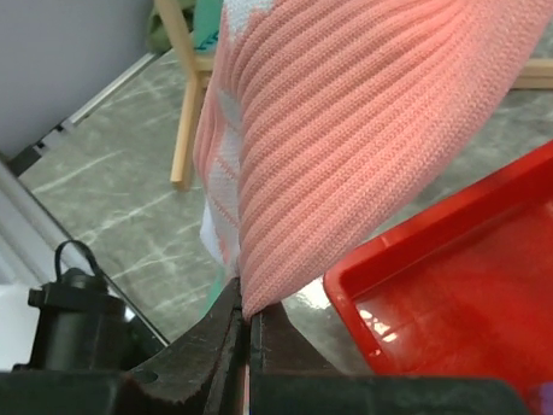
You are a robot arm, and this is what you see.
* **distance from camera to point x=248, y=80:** 12 cm
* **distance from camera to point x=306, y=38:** 12 cm
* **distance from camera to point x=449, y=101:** 11 cm
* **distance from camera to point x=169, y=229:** 48 cm
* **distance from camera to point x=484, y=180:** 39 cm
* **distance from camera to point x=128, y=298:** 45 cm
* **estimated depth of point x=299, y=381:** 3 cm
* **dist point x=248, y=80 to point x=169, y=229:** 38 cm
